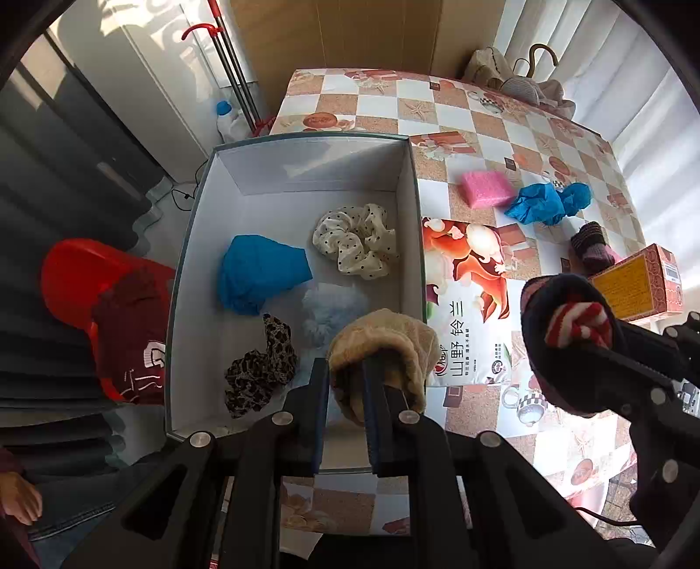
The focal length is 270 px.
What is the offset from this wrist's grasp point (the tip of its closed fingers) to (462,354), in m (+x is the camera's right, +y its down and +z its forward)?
(0.099, 0.011, 0.074)

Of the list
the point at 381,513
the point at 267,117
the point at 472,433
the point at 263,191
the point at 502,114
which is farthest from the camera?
the point at 267,117

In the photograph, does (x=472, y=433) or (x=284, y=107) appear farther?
(x=284, y=107)

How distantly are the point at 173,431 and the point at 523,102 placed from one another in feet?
2.503

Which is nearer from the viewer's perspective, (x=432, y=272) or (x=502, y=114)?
(x=432, y=272)

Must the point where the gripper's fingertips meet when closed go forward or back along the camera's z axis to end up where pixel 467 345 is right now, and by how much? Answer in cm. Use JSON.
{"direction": "forward", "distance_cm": 7.6}

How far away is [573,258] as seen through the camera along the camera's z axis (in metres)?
0.285

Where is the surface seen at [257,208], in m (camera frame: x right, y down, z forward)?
(-0.108, -0.114, 0.316)

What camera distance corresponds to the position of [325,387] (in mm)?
100

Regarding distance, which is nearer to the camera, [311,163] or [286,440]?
[286,440]

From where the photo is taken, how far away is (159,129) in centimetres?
65.9

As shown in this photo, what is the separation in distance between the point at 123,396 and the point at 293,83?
853 mm

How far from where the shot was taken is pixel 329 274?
0.293 meters

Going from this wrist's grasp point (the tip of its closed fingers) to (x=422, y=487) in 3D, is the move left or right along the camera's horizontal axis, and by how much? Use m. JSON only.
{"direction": "right", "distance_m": 0.019}

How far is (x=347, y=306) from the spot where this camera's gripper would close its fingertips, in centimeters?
12.5

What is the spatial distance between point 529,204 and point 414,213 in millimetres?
192

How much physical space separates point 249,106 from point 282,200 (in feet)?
2.089

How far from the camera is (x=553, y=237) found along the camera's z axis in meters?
0.294

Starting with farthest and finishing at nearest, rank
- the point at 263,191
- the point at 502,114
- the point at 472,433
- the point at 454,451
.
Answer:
1. the point at 502,114
2. the point at 263,191
3. the point at 472,433
4. the point at 454,451

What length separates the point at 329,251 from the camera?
27.7 centimetres

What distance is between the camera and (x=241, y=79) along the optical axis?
0.547 m

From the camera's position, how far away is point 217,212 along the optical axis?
25.9 cm

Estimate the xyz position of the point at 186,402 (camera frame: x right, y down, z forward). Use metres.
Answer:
(-0.142, 0.094, 0.201)

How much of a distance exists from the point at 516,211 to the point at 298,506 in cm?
43.8

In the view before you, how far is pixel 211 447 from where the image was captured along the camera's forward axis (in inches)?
2.47

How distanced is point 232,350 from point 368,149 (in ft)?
0.851

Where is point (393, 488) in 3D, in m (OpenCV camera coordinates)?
(0.054, 0.200, 0.230)
